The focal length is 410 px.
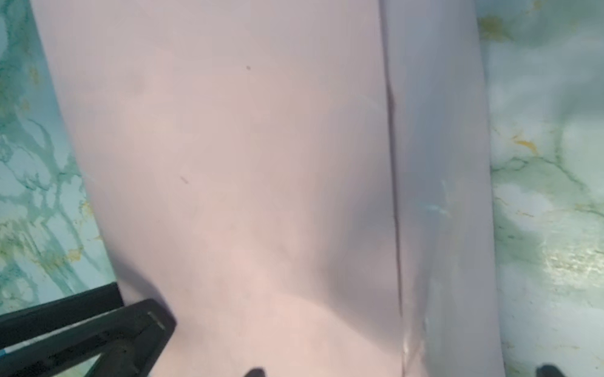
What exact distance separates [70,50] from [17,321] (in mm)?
105

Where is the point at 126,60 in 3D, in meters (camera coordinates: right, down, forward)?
(-0.045, -0.033, 0.121)

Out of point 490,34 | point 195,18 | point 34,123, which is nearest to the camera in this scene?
point 195,18

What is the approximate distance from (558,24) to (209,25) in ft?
0.347

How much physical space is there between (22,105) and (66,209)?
78mm

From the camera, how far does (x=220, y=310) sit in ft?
0.493

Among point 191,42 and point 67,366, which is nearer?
point 191,42

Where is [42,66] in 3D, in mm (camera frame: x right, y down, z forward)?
(-165, -78, 316)

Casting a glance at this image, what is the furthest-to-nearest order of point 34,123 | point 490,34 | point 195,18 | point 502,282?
point 34,123
point 502,282
point 490,34
point 195,18

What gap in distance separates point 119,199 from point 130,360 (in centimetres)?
5.2

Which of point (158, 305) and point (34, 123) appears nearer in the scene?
point (158, 305)

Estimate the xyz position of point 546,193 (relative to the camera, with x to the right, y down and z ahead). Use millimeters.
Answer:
(92, 2, 137)

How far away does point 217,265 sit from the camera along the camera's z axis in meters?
0.140

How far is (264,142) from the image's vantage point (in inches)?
4.27

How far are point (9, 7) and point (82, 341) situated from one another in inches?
10.01

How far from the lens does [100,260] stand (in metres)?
0.374

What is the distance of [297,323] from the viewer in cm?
13.3

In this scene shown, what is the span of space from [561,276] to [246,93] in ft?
0.436

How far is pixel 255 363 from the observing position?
6.00 inches

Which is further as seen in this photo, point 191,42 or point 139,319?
point 139,319

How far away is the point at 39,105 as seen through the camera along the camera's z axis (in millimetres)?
338

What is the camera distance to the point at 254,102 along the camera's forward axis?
105 mm

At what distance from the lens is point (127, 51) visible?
0.120 m
